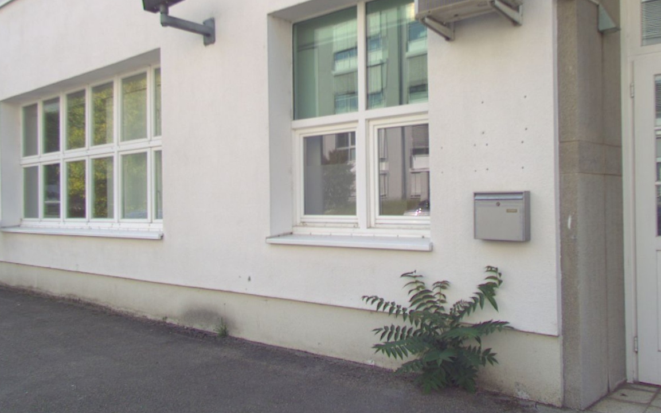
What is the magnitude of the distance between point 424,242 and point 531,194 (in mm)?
1070

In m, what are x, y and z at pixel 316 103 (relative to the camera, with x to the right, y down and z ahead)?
(-0.14, -0.98, 5.59)

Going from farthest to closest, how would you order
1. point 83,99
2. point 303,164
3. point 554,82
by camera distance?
point 83,99 → point 303,164 → point 554,82

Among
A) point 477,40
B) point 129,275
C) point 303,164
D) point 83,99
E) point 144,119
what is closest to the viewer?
point 477,40

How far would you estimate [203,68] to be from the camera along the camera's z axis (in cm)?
600

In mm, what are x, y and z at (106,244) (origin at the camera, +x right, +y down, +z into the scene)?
(-2860, 464, 7299)

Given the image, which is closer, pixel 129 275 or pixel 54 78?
pixel 129 275

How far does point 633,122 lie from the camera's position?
13.7 ft

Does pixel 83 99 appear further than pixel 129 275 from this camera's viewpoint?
Yes

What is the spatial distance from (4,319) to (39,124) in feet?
10.4

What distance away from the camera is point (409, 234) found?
4778 mm

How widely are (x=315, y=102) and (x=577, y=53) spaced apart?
2.77 m

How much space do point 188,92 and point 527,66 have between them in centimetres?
372

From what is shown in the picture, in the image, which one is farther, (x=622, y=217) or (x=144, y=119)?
(x=144, y=119)

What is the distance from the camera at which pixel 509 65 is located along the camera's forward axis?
3872 millimetres

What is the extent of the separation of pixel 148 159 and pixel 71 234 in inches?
65.3

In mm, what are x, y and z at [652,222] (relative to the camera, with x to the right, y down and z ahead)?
(2311, 110, 4129)

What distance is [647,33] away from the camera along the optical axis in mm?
4120

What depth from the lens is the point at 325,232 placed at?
211 inches

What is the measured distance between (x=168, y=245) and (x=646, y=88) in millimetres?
4891

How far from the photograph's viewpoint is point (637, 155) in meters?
4.14

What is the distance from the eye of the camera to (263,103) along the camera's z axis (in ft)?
17.7

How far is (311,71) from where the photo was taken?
577 cm
